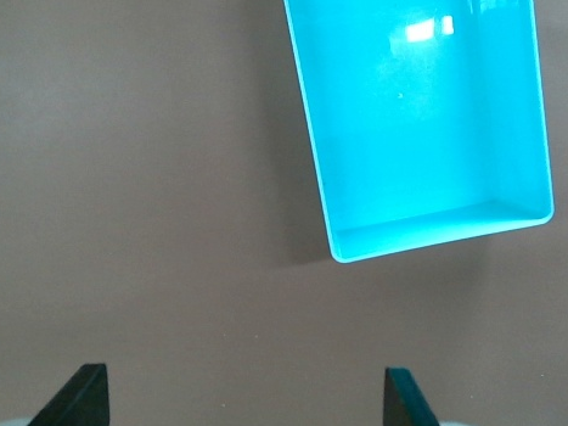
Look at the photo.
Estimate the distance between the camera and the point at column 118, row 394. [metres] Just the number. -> 0.639
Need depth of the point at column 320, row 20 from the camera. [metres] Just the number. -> 0.552
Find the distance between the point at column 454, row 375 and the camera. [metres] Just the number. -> 0.640
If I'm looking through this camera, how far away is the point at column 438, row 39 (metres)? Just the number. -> 0.557
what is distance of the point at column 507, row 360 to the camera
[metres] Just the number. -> 0.637
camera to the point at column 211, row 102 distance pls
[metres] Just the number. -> 0.569
